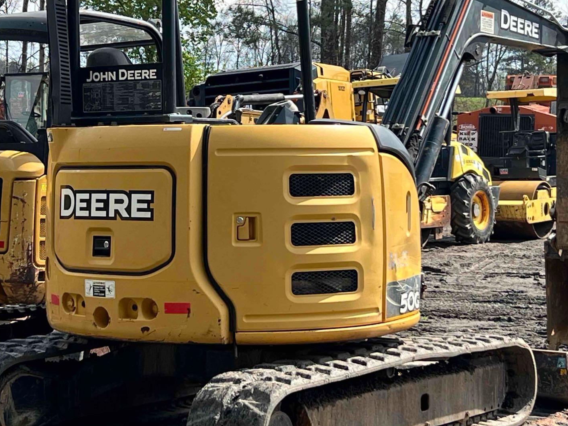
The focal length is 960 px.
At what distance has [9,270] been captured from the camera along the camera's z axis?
7.09 metres

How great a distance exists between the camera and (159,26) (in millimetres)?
8065

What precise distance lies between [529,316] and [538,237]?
8616 mm

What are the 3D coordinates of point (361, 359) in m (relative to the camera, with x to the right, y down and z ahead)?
(0.41, 0.77, 5.07)

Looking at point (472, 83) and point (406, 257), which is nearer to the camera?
point (406, 257)

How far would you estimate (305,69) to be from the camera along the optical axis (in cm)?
519

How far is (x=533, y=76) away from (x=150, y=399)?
1650 cm

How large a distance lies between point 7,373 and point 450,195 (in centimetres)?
1221

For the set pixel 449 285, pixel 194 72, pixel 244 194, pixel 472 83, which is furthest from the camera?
pixel 472 83

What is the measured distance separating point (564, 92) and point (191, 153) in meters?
3.82

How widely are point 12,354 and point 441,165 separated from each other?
12.2 metres

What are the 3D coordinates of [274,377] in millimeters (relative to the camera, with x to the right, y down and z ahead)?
(-48, 804, 4660)

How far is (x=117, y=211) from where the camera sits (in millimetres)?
4941

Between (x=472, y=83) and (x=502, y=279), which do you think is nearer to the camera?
(x=502, y=279)

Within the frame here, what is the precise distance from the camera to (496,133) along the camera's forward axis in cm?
2081

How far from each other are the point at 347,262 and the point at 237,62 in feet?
84.9

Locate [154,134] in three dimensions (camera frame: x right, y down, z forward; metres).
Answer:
(-0.66, -0.40, 4.89)

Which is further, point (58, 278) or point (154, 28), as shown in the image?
point (154, 28)

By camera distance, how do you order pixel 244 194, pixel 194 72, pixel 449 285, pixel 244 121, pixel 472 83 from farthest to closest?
pixel 472 83 → pixel 194 72 → pixel 449 285 → pixel 244 121 → pixel 244 194

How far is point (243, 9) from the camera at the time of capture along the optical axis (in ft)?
96.7

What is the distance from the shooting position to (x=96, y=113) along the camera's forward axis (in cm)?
524

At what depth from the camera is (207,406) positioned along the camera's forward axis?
456 cm

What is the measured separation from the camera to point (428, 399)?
5636mm
